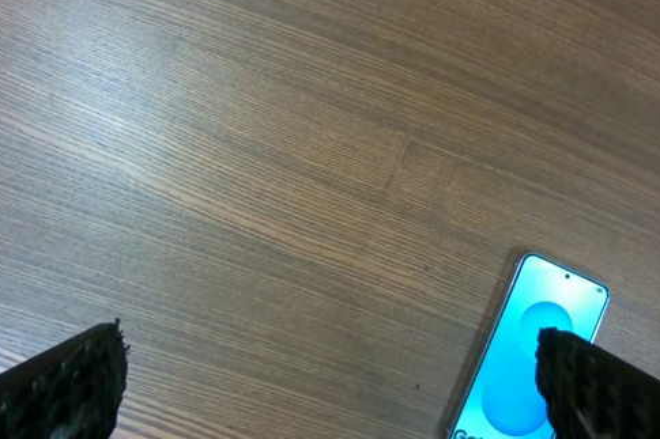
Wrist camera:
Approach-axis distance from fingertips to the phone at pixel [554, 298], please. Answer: About 0.172 m along the axis.
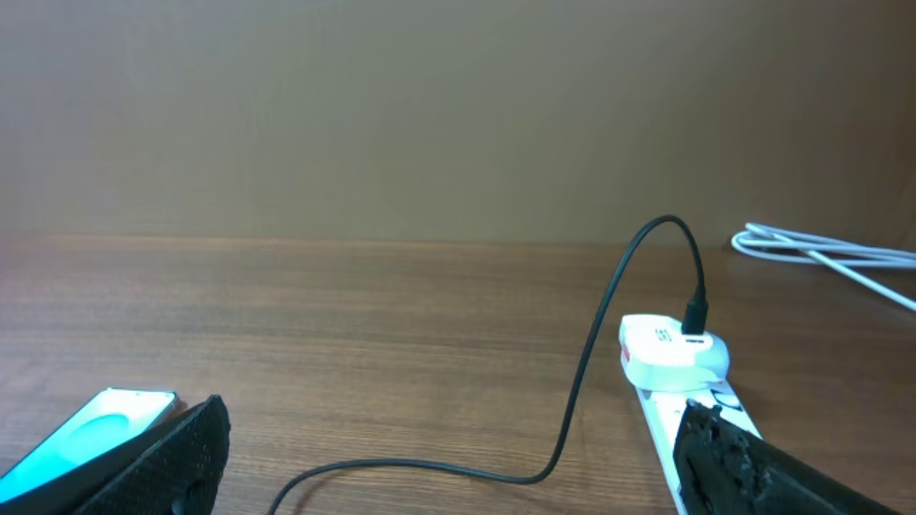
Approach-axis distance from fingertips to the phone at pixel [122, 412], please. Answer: About 0.191 m along the axis.
